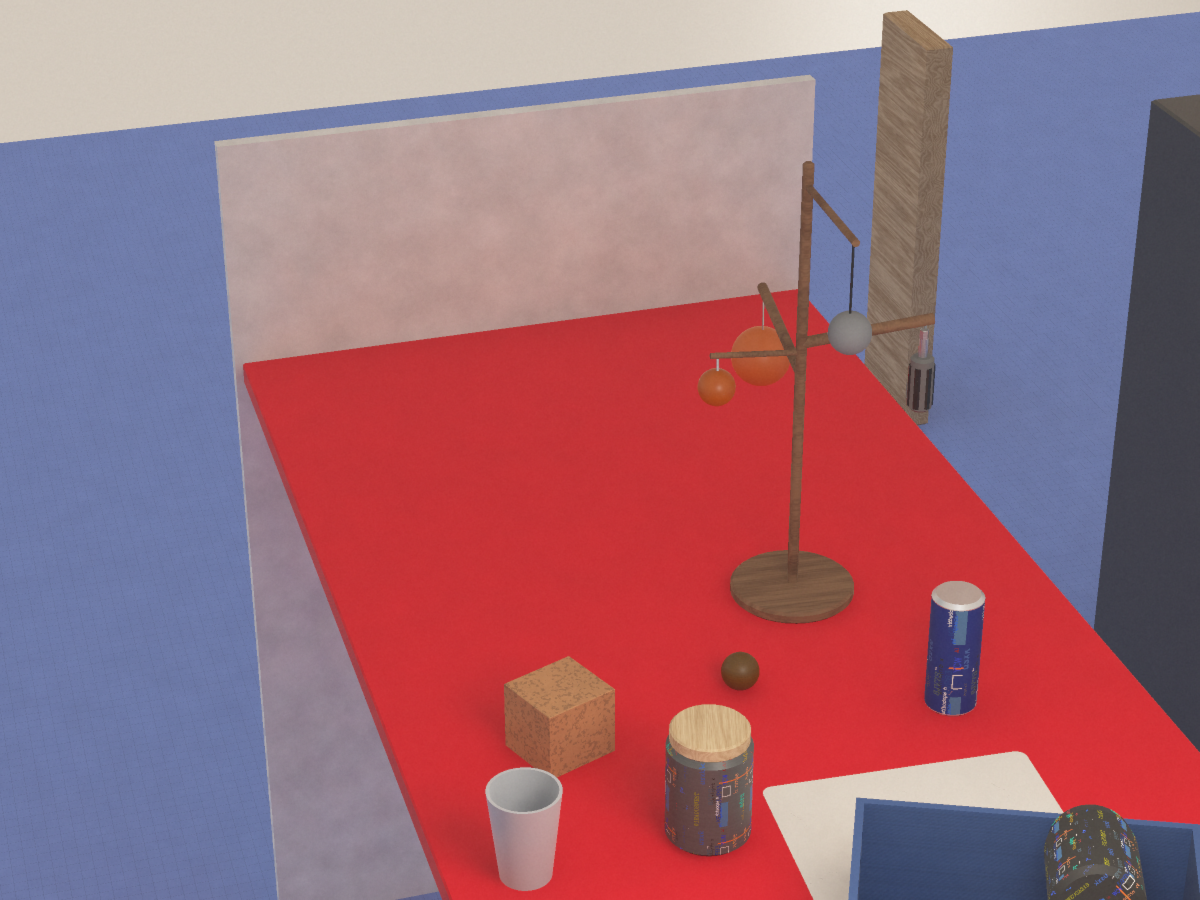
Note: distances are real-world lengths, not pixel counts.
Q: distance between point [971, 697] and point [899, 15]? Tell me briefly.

Point [971, 697] and point [899, 15] sit about 249 cm from each other.

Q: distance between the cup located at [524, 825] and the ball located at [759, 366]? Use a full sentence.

The cup located at [524, 825] and the ball located at [759, 366] sit about 70 cm from each other.

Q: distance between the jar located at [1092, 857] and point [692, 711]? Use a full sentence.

The jar located at [1092, 857] and point [692, 711] sit about 43 cm from each other.

